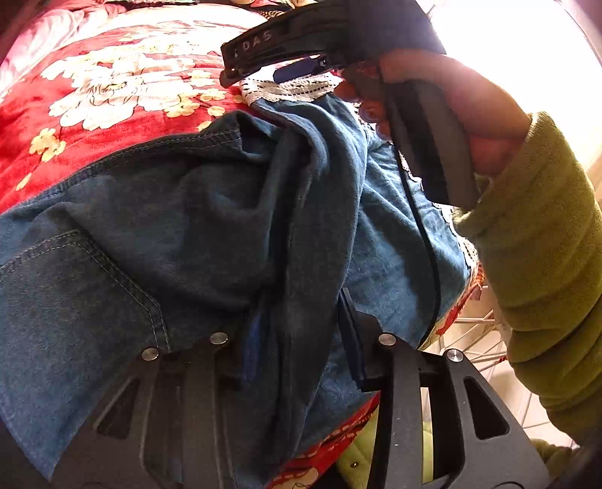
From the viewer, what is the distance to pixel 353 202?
12.5 centimetres

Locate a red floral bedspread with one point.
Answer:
(113, 124)

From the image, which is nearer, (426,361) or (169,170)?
(426,361)

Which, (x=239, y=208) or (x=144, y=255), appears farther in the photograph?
(x=239, y=208)

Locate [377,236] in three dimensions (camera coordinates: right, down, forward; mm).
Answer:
(56, -3, 162)

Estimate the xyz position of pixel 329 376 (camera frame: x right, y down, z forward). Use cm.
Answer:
(1.5, 7.2, 10.7)

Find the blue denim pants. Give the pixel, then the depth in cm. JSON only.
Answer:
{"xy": [195, 240], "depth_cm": 10.4}

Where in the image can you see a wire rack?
[478, 338]

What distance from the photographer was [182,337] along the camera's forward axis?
8.8cm

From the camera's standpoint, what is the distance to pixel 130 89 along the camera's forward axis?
14.5 cm

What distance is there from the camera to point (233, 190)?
11.9cm

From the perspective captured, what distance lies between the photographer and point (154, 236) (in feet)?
0.32

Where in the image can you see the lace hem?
(286, 88)

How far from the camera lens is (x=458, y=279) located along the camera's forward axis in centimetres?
19.1

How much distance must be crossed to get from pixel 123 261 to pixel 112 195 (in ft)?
0.13

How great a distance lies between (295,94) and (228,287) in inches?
7.86

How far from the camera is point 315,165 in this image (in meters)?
0.12

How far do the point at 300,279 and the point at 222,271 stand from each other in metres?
0.04

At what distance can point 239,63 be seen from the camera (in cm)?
12.0

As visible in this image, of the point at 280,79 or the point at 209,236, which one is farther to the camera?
the point at 280,79

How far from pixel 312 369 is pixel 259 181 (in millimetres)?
104
